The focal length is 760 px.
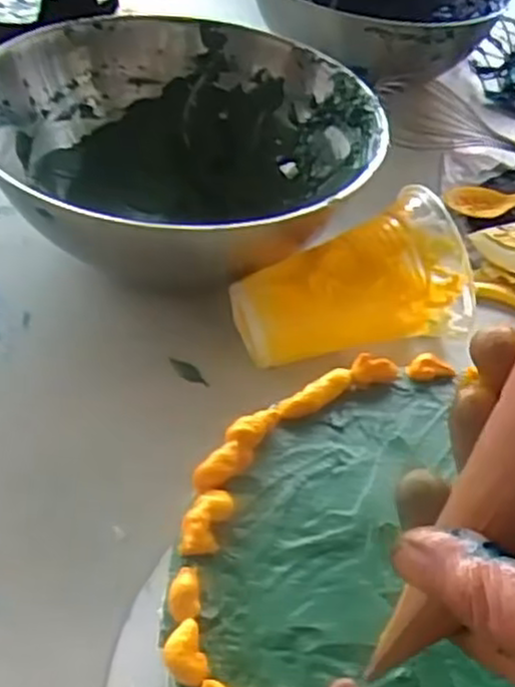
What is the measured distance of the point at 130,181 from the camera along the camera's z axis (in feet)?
1.75

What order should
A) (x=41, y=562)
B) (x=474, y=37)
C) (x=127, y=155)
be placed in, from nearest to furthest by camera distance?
(x=41, y=562) < (x=127, y=155) < (x=474, y=37)

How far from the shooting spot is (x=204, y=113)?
0.56m

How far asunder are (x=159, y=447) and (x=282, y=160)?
0.823 ft

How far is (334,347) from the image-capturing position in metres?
0.41

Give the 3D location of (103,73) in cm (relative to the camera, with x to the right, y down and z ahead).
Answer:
(-10.8, -19.1, 53.8)

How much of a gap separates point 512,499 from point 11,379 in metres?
0.31

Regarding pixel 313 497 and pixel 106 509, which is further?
pixel 106 509

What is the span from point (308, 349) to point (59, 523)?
0.493 feet

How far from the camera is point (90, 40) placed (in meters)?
0.53

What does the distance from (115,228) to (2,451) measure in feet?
0.41

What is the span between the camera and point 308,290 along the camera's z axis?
40.0 cm

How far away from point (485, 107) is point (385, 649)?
1.942 feet

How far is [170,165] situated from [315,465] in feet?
1.08

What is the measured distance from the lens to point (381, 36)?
0.59m

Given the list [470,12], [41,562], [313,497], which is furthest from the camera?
[470,12]

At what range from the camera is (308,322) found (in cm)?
40.3

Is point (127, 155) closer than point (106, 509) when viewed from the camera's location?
No

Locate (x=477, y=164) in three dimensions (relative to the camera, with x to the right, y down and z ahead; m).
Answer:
(0.180, -0.146, 0.605)

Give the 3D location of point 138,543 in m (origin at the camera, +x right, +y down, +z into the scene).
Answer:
(-0.053, 0.090, 0.354)

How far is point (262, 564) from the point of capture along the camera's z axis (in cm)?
25.5

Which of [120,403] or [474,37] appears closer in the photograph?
[120,403]

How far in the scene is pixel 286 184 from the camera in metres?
0.53
